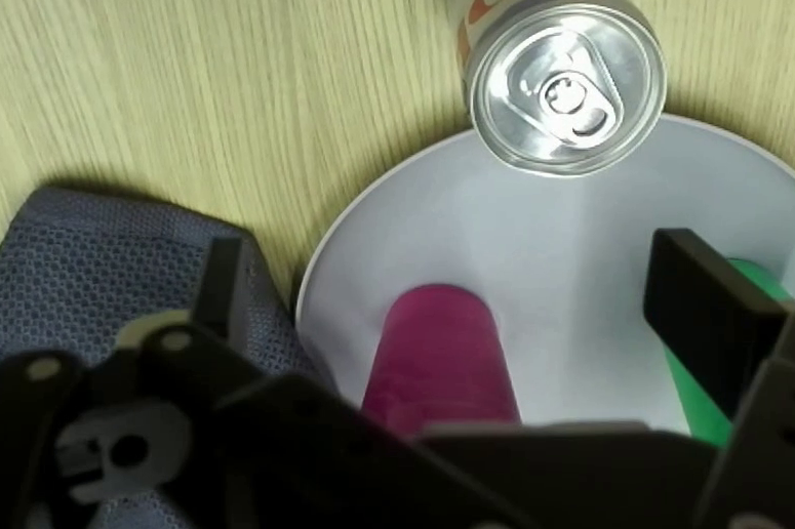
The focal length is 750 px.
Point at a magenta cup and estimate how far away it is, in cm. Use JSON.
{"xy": [442, 351], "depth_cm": 33.3}
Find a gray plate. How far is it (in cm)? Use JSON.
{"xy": [567, 247], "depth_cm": 36.2}
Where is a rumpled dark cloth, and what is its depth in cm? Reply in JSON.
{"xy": [104, 268], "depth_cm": 37.5}
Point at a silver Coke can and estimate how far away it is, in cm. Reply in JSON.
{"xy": [561, 88], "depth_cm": 21.4}
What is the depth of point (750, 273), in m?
0.354
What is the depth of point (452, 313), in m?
0.361
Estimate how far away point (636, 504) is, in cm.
8.5
